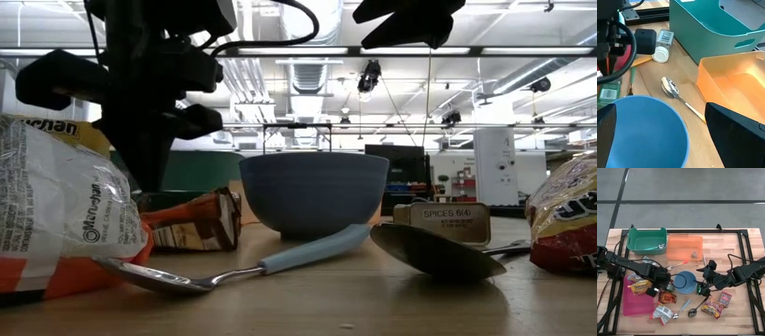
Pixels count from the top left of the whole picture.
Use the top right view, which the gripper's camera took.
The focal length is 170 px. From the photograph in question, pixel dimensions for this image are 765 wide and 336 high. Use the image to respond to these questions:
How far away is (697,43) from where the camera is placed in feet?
1.495

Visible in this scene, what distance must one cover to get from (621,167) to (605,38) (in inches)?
7.91

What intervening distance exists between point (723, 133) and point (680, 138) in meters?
0.172

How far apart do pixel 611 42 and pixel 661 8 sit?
0.484 metres

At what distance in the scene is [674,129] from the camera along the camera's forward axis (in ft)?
0.909

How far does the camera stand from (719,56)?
41.3cm

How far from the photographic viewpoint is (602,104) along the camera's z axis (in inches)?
11.44

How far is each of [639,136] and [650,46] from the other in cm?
16.2

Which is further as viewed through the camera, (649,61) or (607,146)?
(649,61)

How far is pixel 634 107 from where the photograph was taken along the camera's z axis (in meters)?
0.290

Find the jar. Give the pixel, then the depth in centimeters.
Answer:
(663, 45), 45.3 centimeters

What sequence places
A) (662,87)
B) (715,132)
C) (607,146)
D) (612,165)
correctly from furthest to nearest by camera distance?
(662,87) > (612,165) > (715,132) > (607,146)

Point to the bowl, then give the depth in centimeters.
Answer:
(642, 131), 30.2 centimeters

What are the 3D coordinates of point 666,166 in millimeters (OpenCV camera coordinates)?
(-23, 123, 252)

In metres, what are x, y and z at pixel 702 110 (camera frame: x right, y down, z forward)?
(0.045, 0.058, 0.383)

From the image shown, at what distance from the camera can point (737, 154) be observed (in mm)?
89

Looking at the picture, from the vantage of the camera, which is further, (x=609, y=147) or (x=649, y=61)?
(x=649, y=61)

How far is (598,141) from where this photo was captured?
7.3 centimetres

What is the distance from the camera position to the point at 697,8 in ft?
2.023
